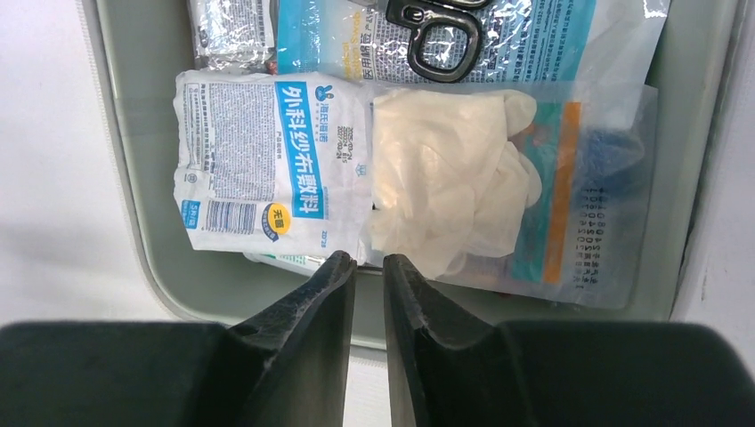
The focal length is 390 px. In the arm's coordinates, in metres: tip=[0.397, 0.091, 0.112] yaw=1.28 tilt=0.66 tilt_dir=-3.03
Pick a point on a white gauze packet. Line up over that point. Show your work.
White gauze packet: at (273, 187)
Spot straight below the gripper: (387, 235)
Error right in the picture ≈ -0.067 m
Error up in the picture ≈ 0.014 m
Picture right, in the arm's axes = (cos(yaw), sin(yaw)) = (cos(1.28), sin(1.28)) = (0.287, 0.958)
Picture up, in the arm's axes = (-sin(yaw), cos(yaw)) = (-0.958, 0.287)
Move = error right × picture right + error up × picture up = -0.067 × (0.287, 0.958) + 0.014 × (-0.958, 0.287) = (-0.033, -0.060) m
New position = tip + move = (0.397, 0.091) + (-0.033, -0.060) = (0.364, 0.031) m
Distance to move = √((-0.033)² + (-0.060)²) = 0.068 m
Lined up already (within 0.02 m)? 0.068 ≥ 0.02, so no
